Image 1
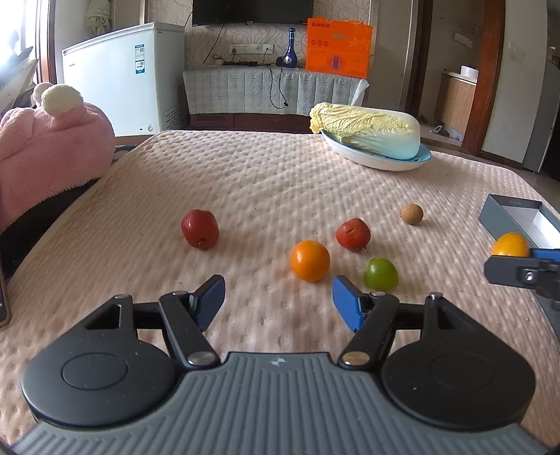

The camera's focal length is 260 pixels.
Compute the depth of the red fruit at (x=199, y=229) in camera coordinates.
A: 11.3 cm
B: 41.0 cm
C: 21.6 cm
C
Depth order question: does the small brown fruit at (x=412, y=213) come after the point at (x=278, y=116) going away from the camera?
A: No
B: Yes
A
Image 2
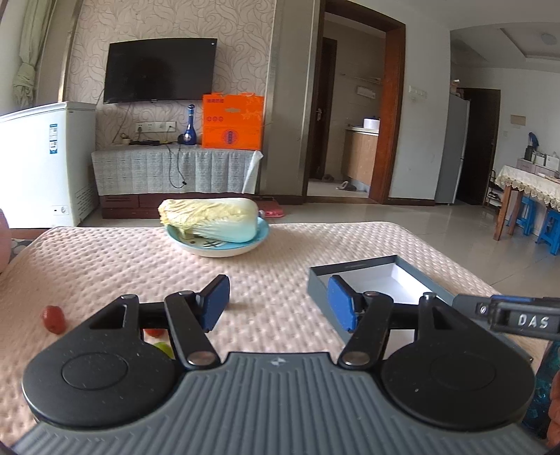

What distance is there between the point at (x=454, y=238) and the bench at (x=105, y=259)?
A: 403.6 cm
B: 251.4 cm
B
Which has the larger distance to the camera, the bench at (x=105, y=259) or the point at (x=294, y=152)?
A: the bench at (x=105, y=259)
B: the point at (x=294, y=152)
B
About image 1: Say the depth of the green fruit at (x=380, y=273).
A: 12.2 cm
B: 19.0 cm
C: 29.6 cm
B
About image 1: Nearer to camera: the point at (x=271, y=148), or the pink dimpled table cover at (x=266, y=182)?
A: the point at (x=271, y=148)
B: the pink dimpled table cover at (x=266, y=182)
B
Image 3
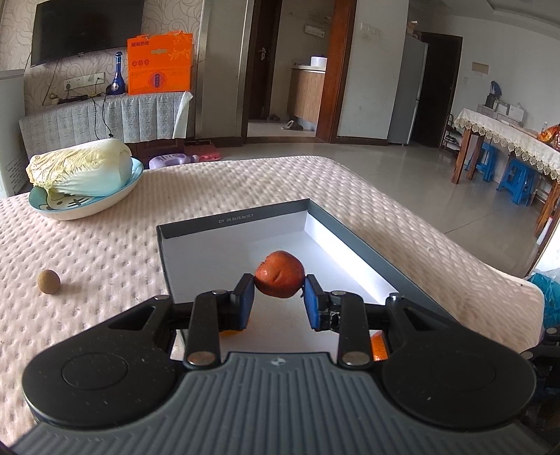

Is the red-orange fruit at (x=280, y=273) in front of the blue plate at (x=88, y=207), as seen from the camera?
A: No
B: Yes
B
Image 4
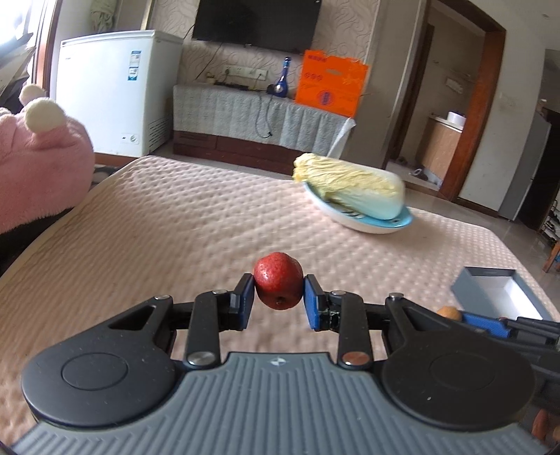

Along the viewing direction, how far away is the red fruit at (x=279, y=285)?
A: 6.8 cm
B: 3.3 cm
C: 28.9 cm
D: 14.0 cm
D
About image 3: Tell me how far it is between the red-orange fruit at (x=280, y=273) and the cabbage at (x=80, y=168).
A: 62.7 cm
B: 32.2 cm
B
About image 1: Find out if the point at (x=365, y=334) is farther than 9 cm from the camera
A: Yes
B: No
B
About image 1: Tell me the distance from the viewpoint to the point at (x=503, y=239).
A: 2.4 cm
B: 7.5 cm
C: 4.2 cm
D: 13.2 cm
D
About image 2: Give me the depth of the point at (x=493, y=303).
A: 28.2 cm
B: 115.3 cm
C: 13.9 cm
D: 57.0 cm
C
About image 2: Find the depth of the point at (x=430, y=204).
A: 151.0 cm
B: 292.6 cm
B
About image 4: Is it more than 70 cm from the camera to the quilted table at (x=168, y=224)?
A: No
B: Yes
A
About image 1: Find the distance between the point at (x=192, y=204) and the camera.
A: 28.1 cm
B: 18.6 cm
A
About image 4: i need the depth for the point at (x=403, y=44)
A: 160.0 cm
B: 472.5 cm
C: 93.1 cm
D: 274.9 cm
A
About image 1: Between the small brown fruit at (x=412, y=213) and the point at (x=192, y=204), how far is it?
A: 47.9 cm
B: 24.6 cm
B
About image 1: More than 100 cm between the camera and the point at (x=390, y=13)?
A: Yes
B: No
A
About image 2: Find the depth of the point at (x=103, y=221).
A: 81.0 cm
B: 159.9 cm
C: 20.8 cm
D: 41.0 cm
B
